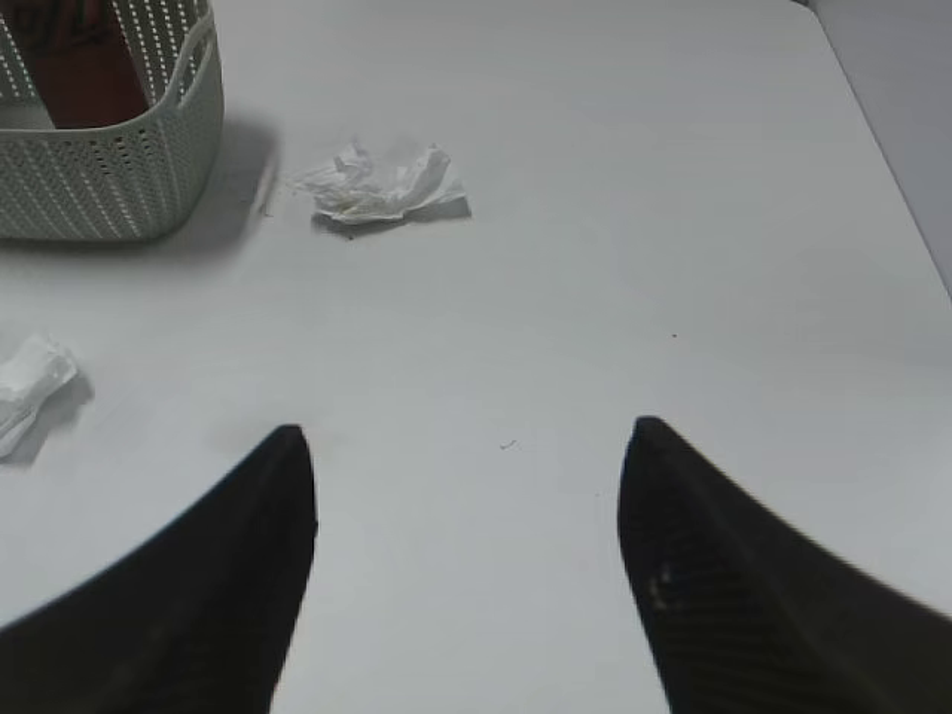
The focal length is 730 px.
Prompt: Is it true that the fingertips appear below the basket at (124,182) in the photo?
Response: yes

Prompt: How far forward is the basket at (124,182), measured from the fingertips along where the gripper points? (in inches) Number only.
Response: 11.0

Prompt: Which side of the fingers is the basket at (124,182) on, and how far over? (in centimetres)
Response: 17.3 left

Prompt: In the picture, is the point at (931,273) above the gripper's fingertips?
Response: yes

